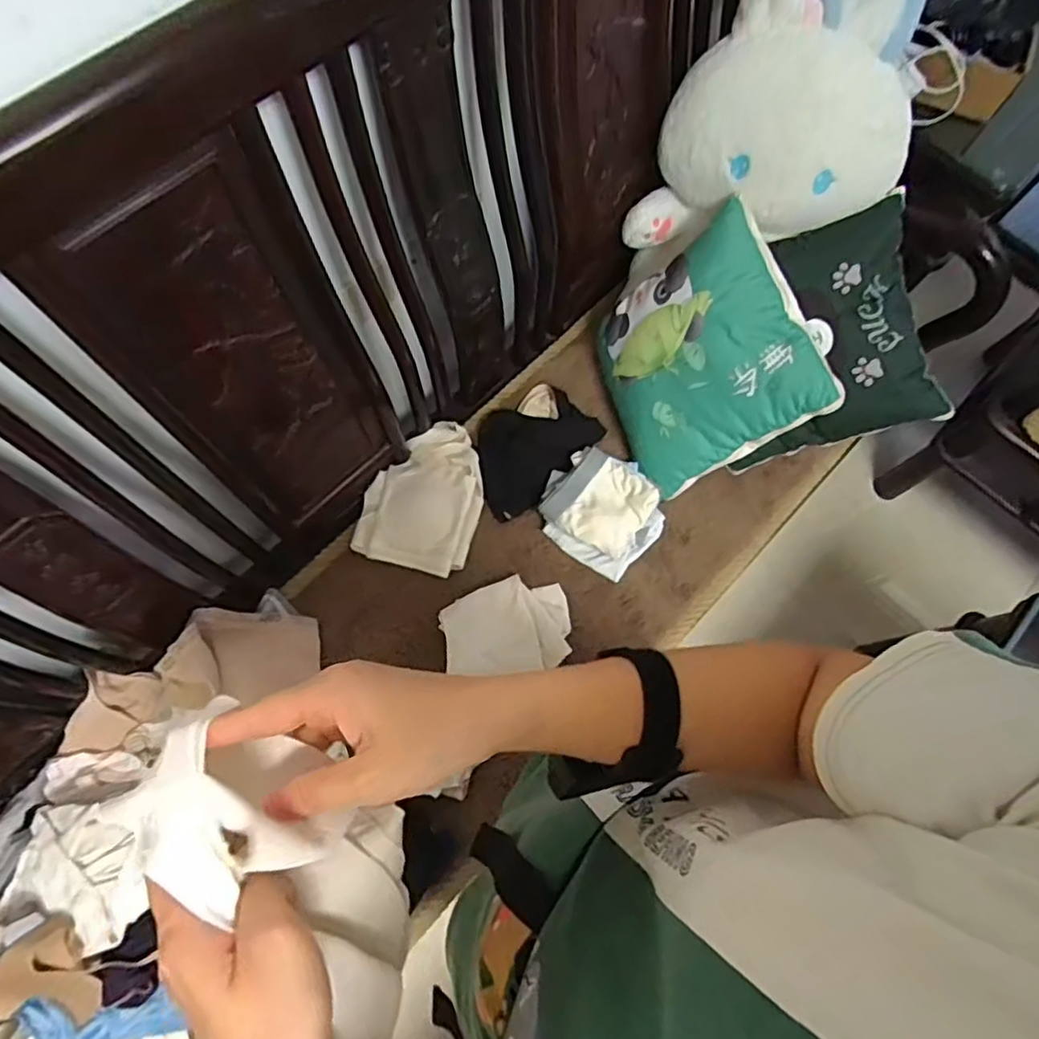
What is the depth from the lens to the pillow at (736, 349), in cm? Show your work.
Edges: (722, 204), (834, 411)
True size parallel to the image plane ≈ 36.1 cm
Size in pixels = sqrt((834 - 722)^2 + (411 - 204)^2) = 235 px
Focal length ≈ 640 px
Depth = focal length * true size / size in pixels = 640 * 36.1 / 235 = 98.3 cm
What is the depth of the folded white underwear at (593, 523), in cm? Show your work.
Edges: (554, 472), (642, 554)
True size parallel to the image plane ≈ 19.2 cm
Size in pixels = sqrt((642 - 554)^2 + (554 - 472)^2) = 120 px
Depth = focal length * true size / size in pixels = 640 * 19.2 / 120 = 102.4 cm
